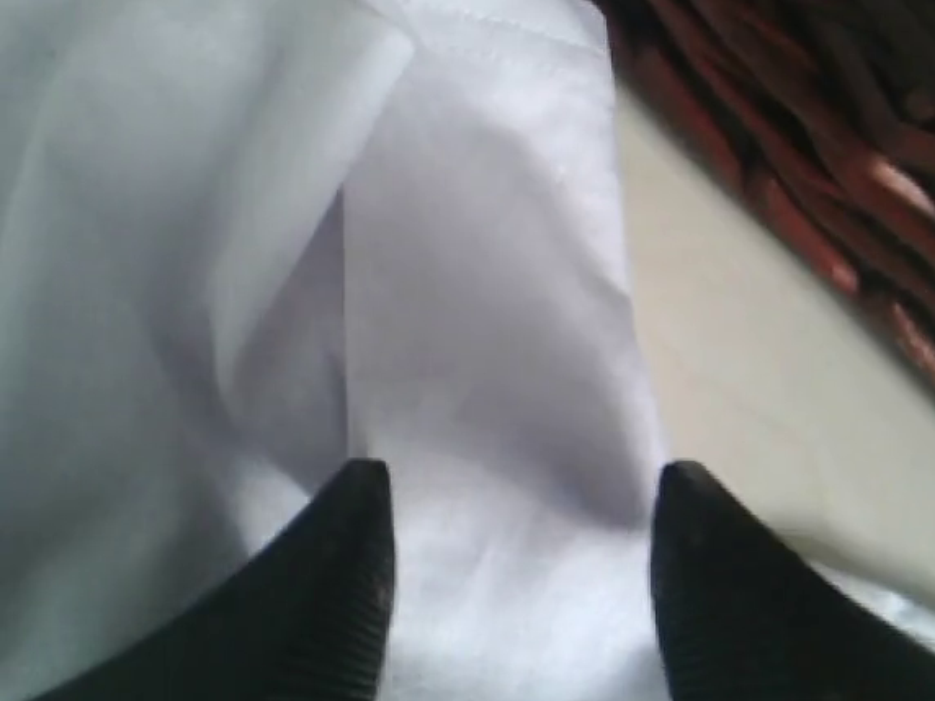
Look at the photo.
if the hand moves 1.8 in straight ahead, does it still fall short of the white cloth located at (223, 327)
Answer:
no
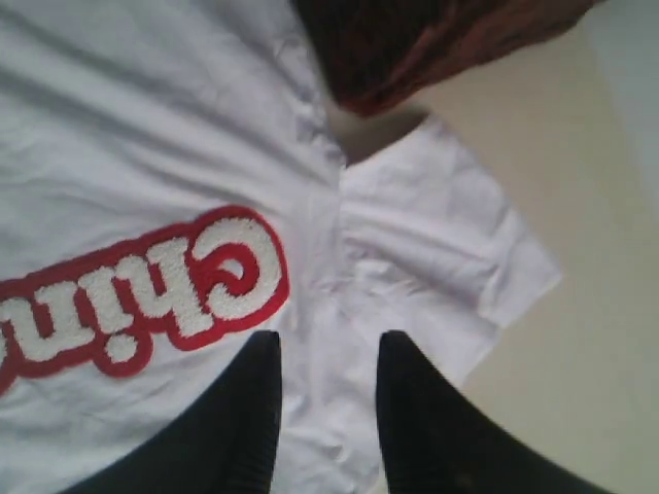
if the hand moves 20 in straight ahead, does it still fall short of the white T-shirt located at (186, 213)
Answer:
no
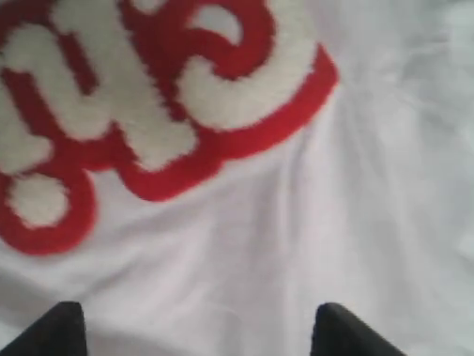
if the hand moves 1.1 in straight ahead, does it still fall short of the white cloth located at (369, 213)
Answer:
yes
